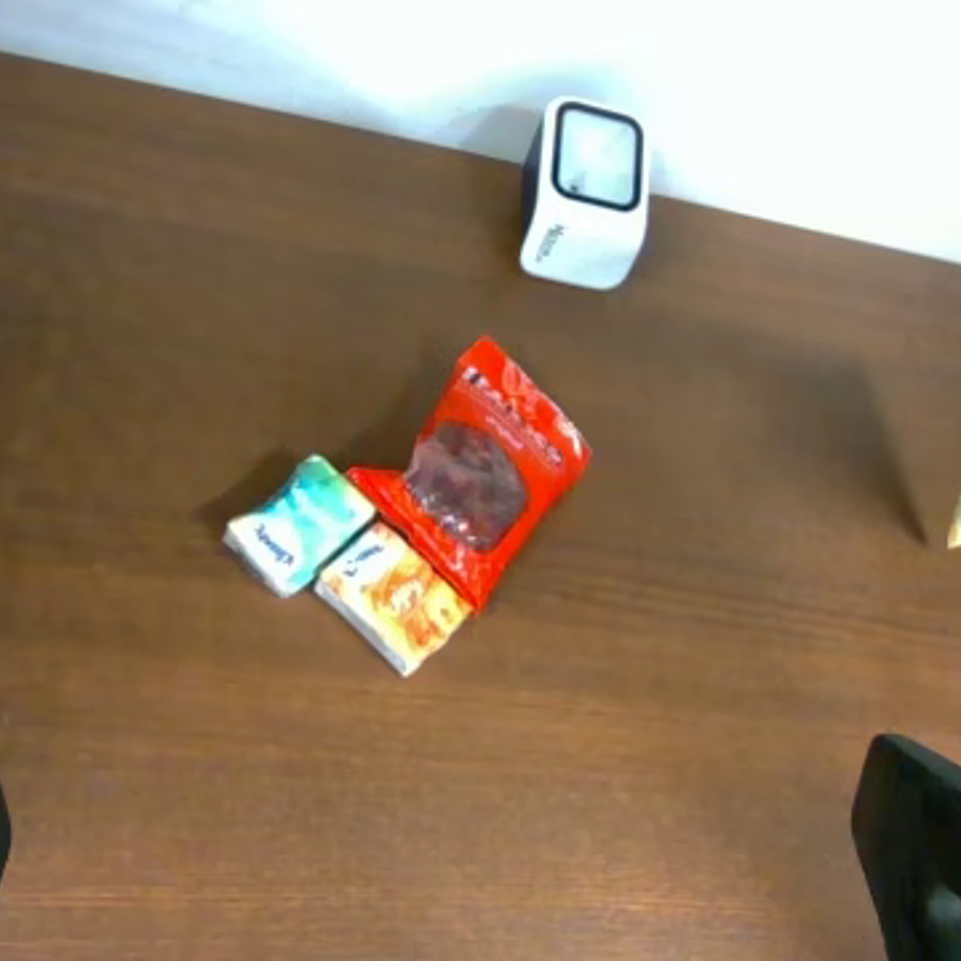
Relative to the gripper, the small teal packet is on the left.
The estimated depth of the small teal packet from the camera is 48.6 cm.
